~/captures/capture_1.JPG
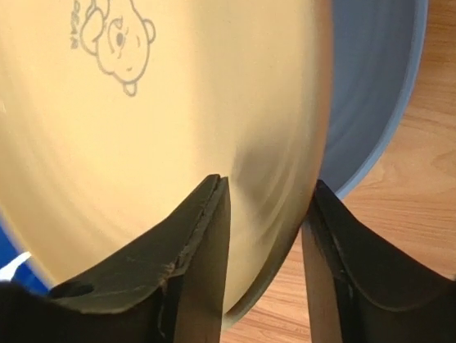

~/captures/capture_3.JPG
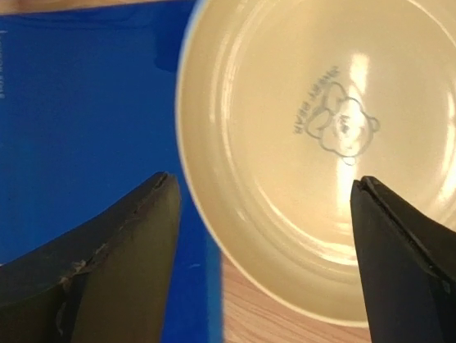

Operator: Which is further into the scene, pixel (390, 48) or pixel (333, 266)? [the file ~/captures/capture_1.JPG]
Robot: Pixel (390, 48).
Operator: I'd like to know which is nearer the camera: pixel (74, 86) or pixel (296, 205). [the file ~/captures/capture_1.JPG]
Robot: Pixel (296, 205).
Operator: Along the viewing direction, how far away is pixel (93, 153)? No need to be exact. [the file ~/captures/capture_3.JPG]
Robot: 17 inches.
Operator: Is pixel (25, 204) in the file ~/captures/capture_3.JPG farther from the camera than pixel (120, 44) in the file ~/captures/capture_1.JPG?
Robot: Yes.
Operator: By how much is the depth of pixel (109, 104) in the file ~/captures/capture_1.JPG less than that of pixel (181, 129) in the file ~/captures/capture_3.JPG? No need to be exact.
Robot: 6 inches.
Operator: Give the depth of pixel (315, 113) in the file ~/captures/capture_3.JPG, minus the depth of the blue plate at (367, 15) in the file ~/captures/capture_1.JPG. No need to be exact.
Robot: 5 inches.
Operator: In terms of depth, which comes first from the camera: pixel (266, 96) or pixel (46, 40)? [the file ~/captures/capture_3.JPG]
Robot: Pixel (266, 96).
